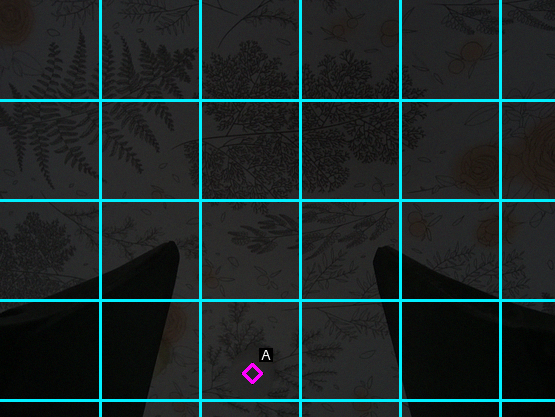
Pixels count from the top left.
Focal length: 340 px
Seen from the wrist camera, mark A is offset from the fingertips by 0.6 inches to the left.
